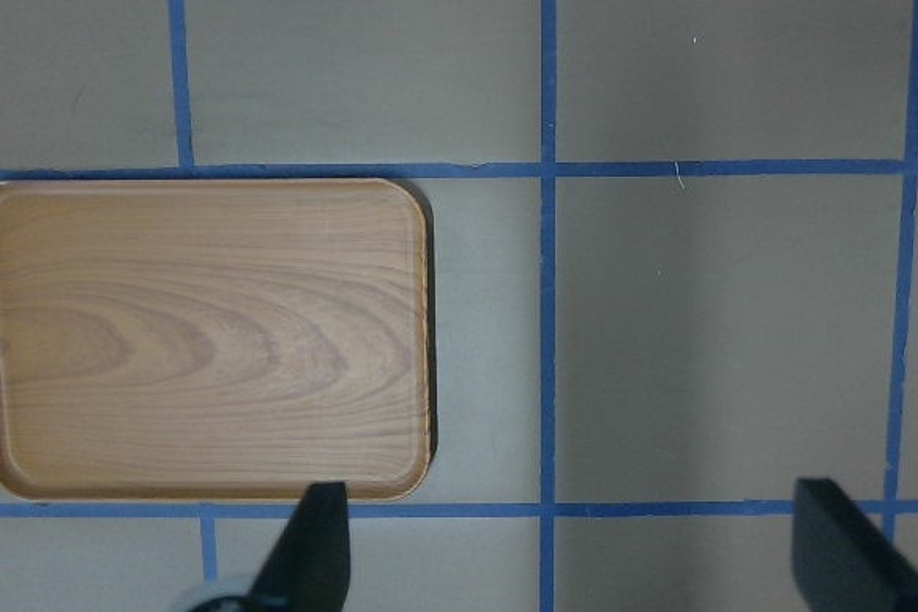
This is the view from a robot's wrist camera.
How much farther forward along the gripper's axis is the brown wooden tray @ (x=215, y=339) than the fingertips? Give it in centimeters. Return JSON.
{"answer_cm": 33.7}
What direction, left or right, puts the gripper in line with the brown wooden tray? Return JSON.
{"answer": "left"}
